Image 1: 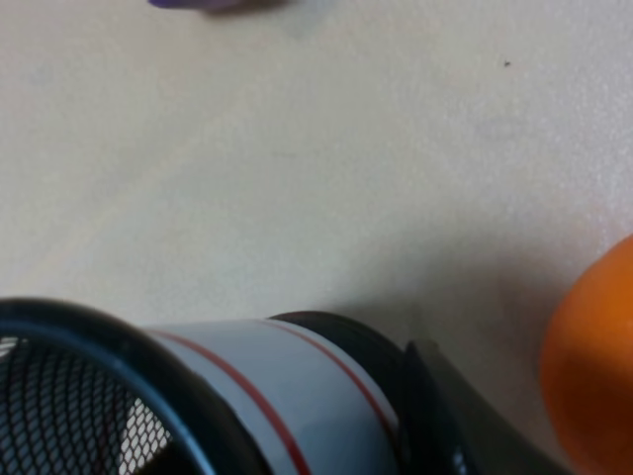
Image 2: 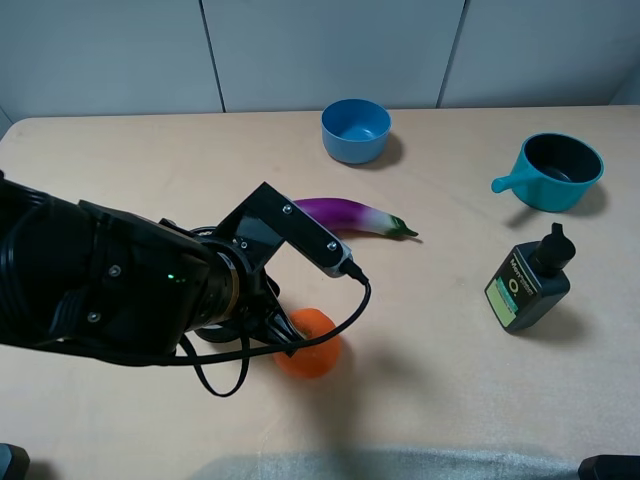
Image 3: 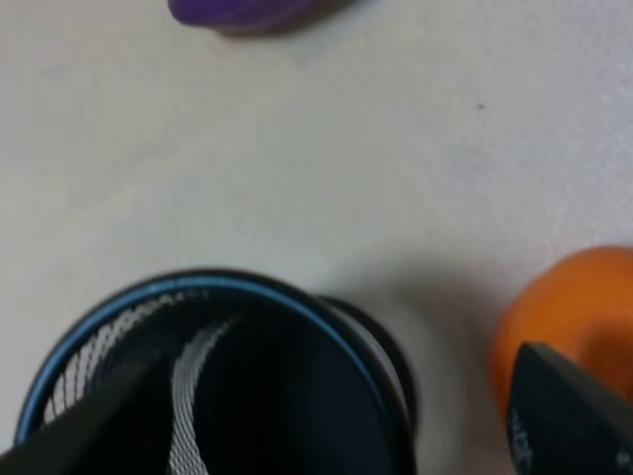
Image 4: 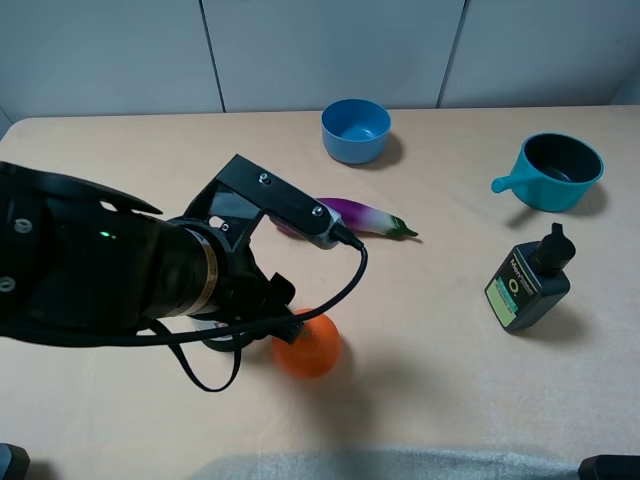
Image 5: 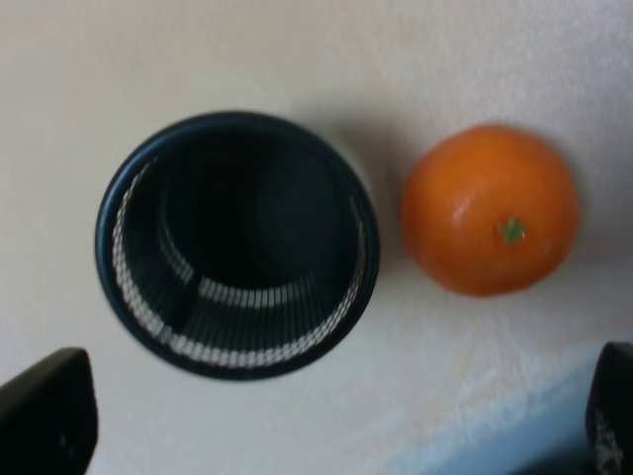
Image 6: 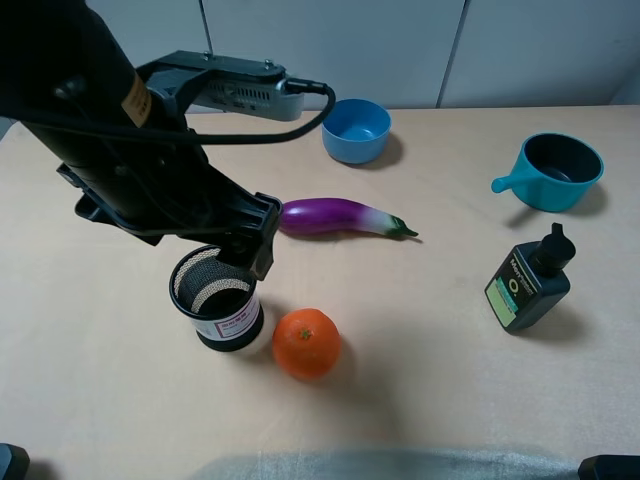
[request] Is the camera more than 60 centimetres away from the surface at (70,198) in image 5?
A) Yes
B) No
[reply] B
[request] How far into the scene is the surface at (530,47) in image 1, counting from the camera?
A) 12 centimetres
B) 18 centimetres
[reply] B
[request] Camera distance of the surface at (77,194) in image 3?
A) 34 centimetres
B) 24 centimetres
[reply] B
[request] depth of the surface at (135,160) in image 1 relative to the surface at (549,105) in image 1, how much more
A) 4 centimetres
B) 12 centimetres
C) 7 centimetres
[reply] A
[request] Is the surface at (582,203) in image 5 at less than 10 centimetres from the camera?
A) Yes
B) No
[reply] B
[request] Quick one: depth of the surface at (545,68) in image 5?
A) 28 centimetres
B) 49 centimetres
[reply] A
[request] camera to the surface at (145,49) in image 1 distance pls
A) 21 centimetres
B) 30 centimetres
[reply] A
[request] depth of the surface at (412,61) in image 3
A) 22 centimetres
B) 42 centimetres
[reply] A
